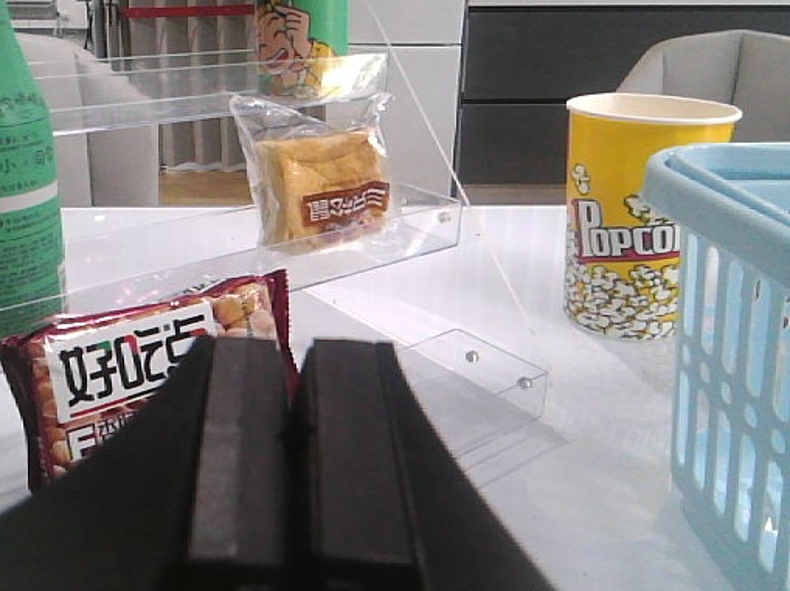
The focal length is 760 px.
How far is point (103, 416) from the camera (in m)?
0.334
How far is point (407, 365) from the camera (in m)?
0.566
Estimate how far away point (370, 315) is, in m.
0.651
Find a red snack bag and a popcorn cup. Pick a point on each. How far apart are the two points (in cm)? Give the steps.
Red snack bag: at (81, 374), depth ≈ 33.0 cm
Popcorn cup: at (623, 247), depth ≈ 57.7 cm
Difference across the image ≈ 34.3 cm
Depth difference = 57.7 − 33.0 = 24.7 cm
Straight-line distance = √(difference across the image² + depth difference²) = √(34.3² + 24.7²) = 42.3 cm
